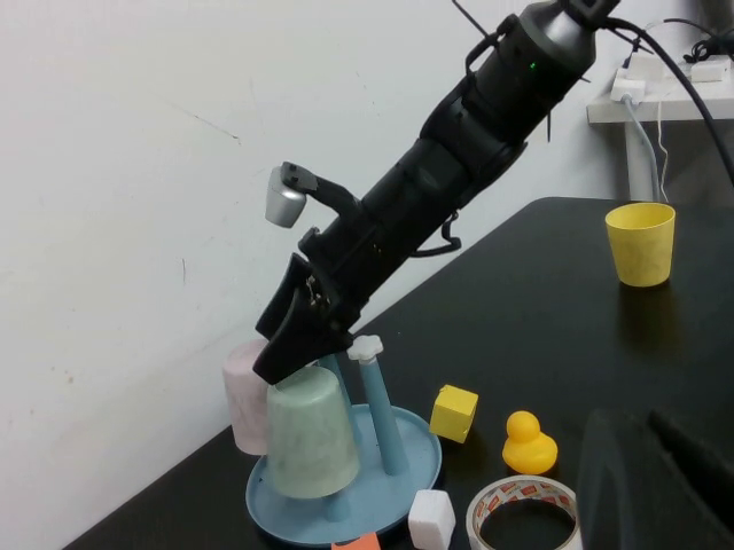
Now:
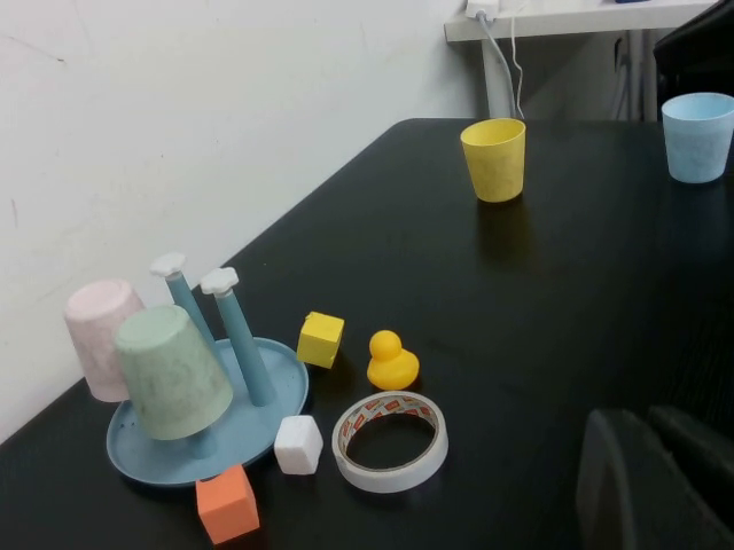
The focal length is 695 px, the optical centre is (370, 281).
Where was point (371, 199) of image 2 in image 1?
[506, 275]
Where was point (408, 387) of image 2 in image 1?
[546, 473]
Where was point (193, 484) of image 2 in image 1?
[326, 546]
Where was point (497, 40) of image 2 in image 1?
[642, 123]
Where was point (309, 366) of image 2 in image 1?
[441, 439]
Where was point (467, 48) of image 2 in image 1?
[609, 129]
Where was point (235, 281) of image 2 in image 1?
[380, 349]
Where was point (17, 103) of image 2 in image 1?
[196, 173]
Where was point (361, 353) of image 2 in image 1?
[495, 431]
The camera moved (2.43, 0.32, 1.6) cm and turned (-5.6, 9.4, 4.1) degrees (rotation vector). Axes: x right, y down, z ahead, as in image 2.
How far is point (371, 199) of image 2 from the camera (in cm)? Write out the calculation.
Same point in image 1: (506, 275)
Lens distortion: small
Corrected for the turn = (506, 275) rotated by (5.6, -9.4, -4.1) degrees = (388, 202)
Disparity in x = 388 - 371 = 17 px
Pixels from centre = 388 - 370 = 18 px
Depth = (focal length * move right - pixels from centre * move ahead) / disparity = (695 * 2.43 - 18 * 1.6) / 17 = (1688.85 - 28.8) / 17 = 1660.05 / 17 = 97.6 cm
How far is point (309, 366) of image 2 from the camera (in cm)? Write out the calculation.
Same point in image 1: (441, 439)
Lens distortion: small
Corrected for the turn = (441, 439) rotated by (5.6, -9.4, -4.1) degrees = (335, 367)
Disparity in x = 335 - 309 = 26 px
Pixels from centre = 335 - 370 = -35 px
Depth = (focal length * move right - pixels from centre * move ahead) / disparity = (695 * 2.43 - (-35) * 1.6) / 26 = (1688.85 - (-56)) / 26 = 1744.85 / 26 = 67.1 cm
